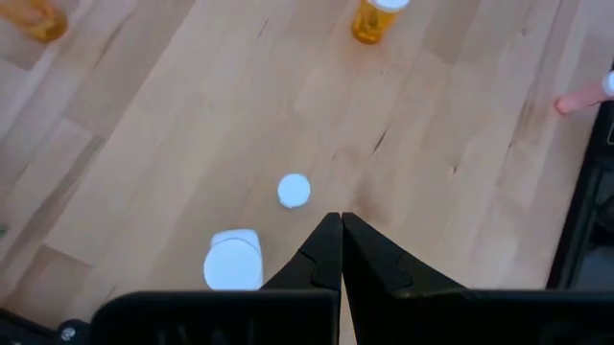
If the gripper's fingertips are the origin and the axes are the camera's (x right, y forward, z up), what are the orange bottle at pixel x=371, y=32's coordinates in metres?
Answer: 0.055, 0.216, 0.170
